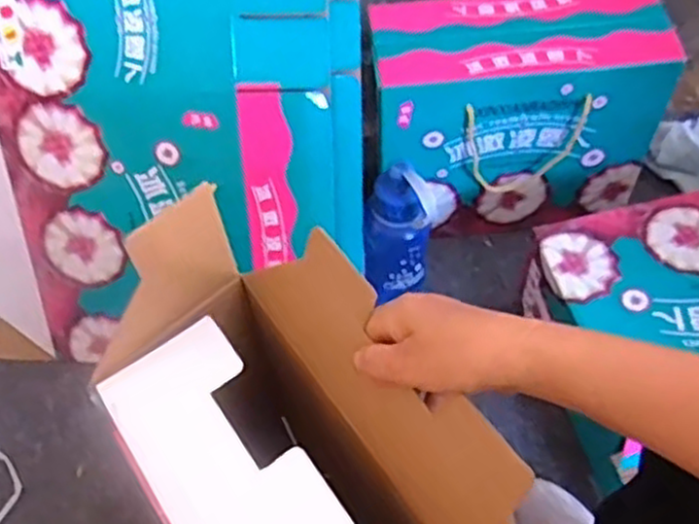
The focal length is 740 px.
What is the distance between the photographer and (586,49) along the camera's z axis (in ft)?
2.88

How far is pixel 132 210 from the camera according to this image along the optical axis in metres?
0.85

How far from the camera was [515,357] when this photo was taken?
0.36m

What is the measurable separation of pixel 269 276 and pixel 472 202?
0.53m

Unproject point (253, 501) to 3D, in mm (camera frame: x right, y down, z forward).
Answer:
(-60, 151, 446)

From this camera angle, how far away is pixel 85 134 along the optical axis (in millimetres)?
823

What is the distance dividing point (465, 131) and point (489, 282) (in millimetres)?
207

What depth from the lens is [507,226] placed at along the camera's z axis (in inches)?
41.64

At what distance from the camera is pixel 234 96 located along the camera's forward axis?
0.79 meters

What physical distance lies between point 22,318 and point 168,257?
53.5 cm

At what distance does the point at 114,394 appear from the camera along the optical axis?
1.657 ft

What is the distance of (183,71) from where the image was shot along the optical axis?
0.79m

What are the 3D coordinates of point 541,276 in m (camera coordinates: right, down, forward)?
(0.222, 0.022, 0.873)

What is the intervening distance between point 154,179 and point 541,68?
0.45 metres

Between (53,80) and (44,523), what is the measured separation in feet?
1.59

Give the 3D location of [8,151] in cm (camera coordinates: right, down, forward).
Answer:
(-37.6, -11.6, 83.7)

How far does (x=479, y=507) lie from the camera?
18.64 inches
